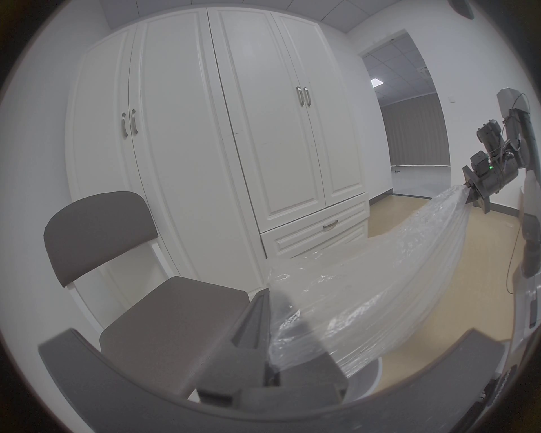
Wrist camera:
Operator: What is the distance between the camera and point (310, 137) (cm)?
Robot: 66.3 cm or so.
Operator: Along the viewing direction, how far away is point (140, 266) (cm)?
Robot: 47.4 cm from the camera.
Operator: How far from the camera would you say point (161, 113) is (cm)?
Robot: 40.5 cm, roughly.
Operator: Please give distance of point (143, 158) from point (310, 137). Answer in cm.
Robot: Roughly 74.0 cm in a straight line.
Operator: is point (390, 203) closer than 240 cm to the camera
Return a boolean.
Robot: true
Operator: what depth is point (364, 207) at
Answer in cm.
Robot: 89.1 cm, roughly.
